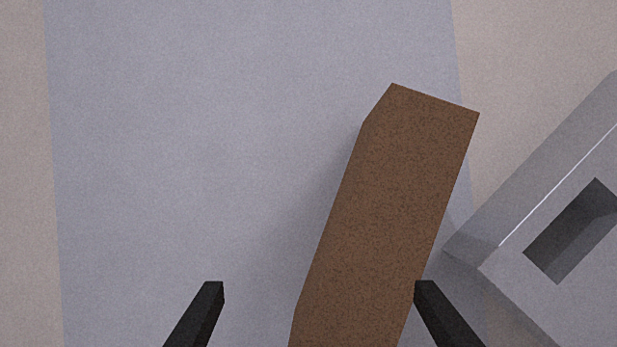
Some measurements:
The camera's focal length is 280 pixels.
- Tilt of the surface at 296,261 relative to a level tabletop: 0°
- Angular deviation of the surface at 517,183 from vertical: 0°
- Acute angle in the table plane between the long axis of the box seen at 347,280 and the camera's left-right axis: 70°
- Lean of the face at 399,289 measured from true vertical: 90°
